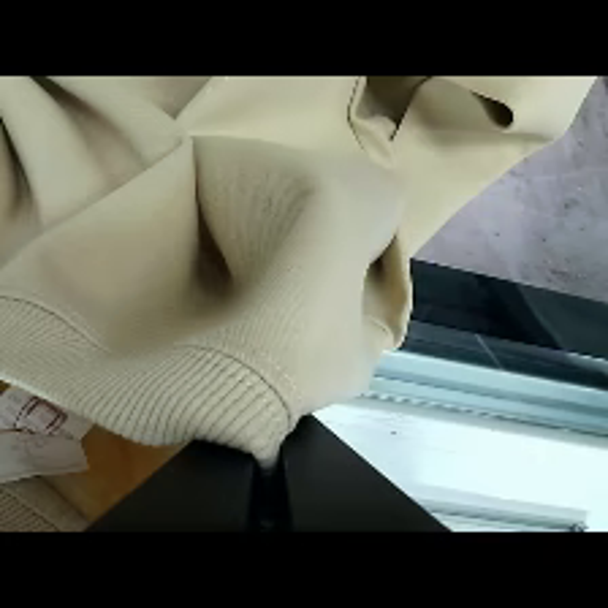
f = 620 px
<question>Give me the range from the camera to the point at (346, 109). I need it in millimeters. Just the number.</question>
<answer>329</answer>
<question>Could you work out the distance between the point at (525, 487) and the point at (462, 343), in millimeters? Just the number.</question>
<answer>146</answer>
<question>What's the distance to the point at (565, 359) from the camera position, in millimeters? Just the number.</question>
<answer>432</answer>
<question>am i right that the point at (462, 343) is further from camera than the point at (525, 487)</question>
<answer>No.</answer>
